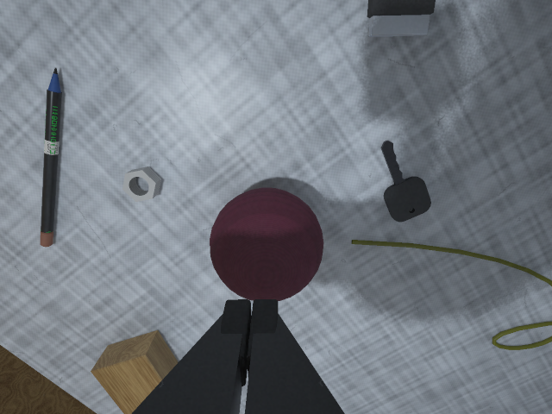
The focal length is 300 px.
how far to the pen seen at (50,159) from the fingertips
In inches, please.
6.5 inches
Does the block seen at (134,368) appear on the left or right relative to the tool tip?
Left
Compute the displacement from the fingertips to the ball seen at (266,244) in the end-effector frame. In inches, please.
0.2 inches right, then 0.3 inches up, then 1.5 inches forward
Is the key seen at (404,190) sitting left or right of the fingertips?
Right
